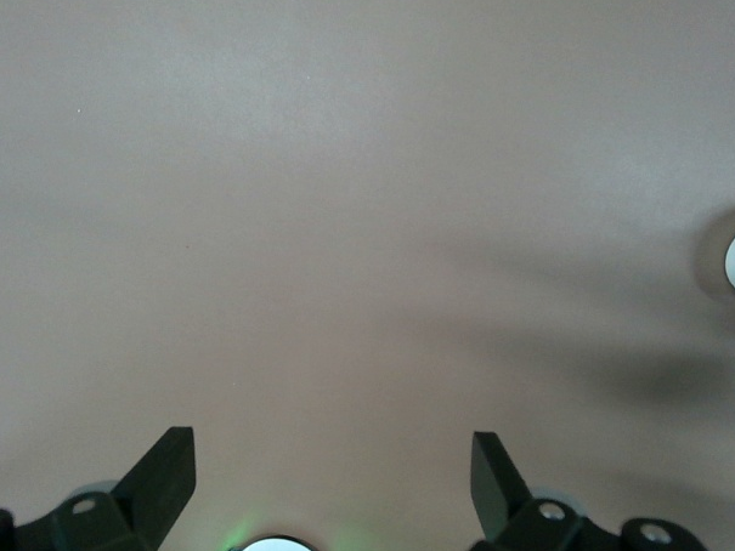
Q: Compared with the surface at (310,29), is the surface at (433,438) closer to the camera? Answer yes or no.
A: No
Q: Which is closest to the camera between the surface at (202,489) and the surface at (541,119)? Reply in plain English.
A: Going with the surface at (541,119).
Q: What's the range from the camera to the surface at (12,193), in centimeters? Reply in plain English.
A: It's about 59.5 centimeters away.
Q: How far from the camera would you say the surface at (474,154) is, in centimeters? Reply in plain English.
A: It's about 55.0 centimeters away.
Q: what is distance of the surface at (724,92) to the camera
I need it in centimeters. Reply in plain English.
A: I'd estimate 51.8 centimeters.
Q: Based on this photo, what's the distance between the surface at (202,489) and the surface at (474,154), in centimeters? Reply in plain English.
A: Around 59.5 centimeters, point to point.
